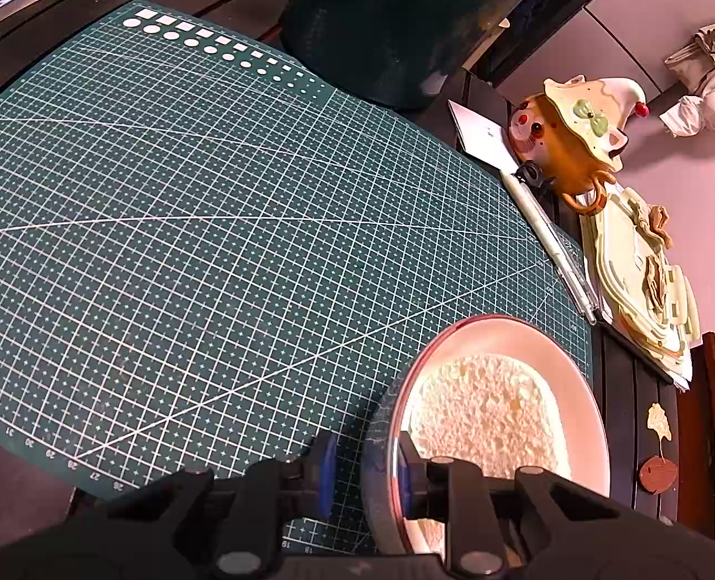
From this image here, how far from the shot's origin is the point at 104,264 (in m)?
0.157

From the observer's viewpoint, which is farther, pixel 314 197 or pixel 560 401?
pixel 314 197

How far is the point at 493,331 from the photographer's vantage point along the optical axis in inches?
6.20

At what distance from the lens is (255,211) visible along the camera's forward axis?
20.5cm

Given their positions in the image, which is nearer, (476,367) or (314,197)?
(476,367)

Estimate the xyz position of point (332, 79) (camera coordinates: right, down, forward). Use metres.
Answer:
(-0.019, -0.161, 0.284)

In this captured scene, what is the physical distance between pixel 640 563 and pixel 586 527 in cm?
1.4

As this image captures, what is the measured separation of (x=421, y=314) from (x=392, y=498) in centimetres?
13.4

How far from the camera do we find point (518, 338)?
0.539 feet

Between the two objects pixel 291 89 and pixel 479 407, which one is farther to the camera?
pixel 291 89

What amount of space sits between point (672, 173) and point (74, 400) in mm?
1833

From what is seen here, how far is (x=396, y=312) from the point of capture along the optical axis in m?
0.218

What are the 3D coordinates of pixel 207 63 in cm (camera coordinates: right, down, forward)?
(-10.2, -15.9, 24.0)

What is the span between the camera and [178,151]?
200 millimetres

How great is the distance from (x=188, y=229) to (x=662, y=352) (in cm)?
42.8

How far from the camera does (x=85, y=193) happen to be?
16.6 centimetres

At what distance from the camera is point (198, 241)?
183 mm
